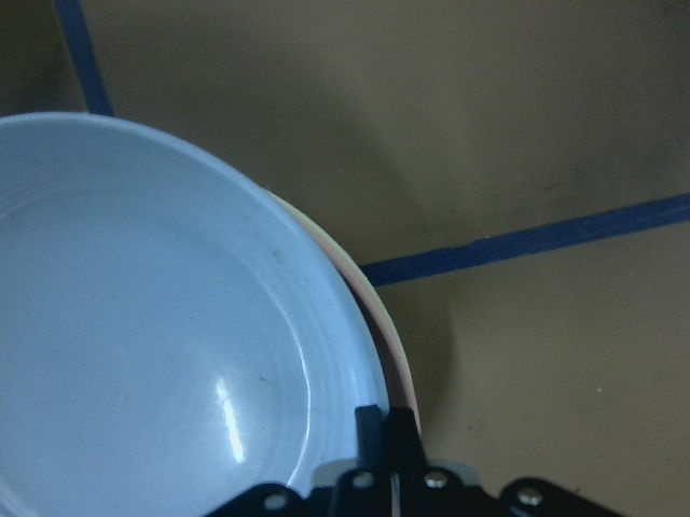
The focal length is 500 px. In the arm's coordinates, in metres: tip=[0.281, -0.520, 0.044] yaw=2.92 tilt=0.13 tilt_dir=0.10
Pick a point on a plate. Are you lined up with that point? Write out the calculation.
Plate: pixel (190, 361)
Spot straight below the gripper: (388, 397)
Error right in the image ~ -0.079 m
Error up in the image ~ 0.013 m
Image right, in the arm's axes = (cos(yaw), sin(yaw)) = (cos(2.92), sin(2.92)) = (-0.976, 0.220)
Image up, in the arm's axes = (-sin(yaw), cos(yaw)) = (-0.220, -0.976)
Move = error right * image right + error up * image up = -0.079 * (-0.976, 0.220) + 0.013 * (-0.220, -0.976) = (0.074, -0.030) m
New position = tip + move = (0.281, -0.520) + (0.074, -0.030) = (0.355, -0.550) m
Distance to move = sqrt(0.074**2 + (-0.030)**2) = 0.080 m
Lined up (within 0.02 m)? 0.080 >= 0.02, so no
